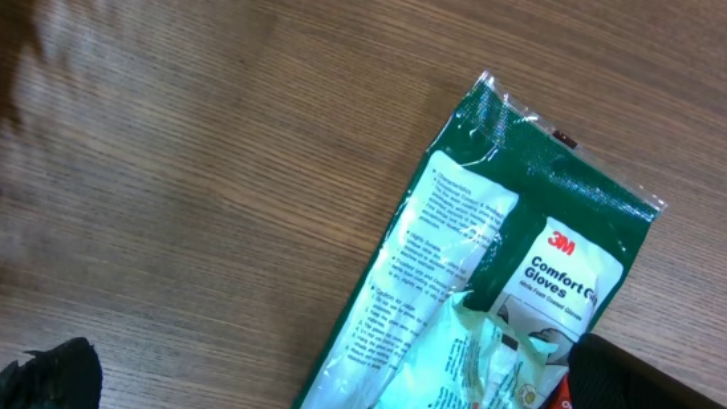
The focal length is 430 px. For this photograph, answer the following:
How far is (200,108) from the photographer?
217mm

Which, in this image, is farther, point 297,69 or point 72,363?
point 297,69

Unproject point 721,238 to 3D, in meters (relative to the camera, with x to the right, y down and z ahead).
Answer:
(0.221, 0.021, 0.273)

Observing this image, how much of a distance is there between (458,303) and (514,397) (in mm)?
52

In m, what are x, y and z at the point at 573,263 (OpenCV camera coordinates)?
(0.114, 0.032, 0.239)

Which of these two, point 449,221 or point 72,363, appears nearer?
point 72,363

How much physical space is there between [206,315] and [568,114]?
231mm

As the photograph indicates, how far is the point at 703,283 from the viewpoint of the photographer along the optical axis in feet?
0.892

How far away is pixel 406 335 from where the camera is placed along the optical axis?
22.2 centimetres

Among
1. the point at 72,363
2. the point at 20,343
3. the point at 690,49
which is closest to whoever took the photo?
the point at 72,363

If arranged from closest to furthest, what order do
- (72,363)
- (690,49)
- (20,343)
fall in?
(72,363)
(20,343)
(690,49)

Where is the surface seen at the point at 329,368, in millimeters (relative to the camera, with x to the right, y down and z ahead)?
(-17, 83, 216)

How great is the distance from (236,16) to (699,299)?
31.8cm

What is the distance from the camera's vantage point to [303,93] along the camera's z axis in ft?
0.741

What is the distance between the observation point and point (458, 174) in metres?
0.227

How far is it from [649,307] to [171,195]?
28.3 cm

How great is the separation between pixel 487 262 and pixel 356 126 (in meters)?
0.101

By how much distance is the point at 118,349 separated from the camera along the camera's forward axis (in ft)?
0.699

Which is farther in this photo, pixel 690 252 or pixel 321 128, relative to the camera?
pixel 690 252

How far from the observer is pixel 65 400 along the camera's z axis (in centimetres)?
7.4

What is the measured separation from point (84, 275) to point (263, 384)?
10.7cm

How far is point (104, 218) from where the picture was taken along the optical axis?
0.689 feet

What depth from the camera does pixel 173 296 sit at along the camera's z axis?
0.712ft
